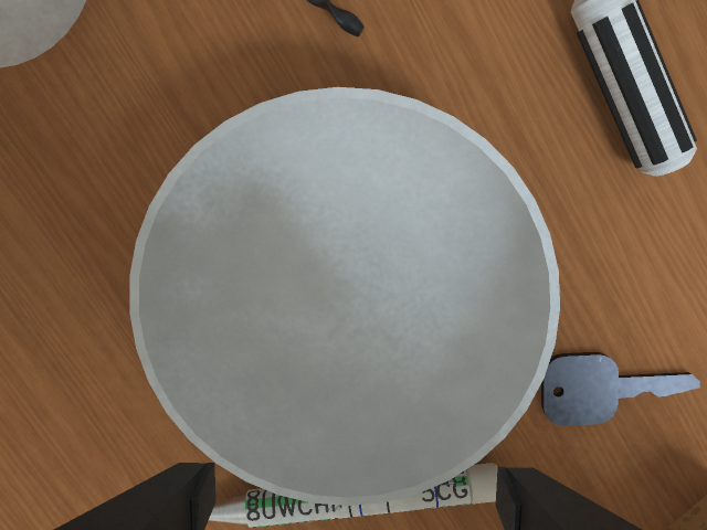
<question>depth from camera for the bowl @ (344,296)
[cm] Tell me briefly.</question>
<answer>I'd estimate 21.6 cm.</answer>
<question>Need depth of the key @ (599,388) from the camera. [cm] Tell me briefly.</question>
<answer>The depth is 22.1 cm.</answer>
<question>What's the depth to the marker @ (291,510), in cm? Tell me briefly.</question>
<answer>Its depth is about 22.2 cm.</answer>
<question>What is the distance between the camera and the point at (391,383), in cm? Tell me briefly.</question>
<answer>22.0 cm, roughly.</answer>
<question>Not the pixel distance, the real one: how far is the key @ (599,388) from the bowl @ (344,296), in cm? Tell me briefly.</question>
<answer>Roughly 10.1 cm.</answer>
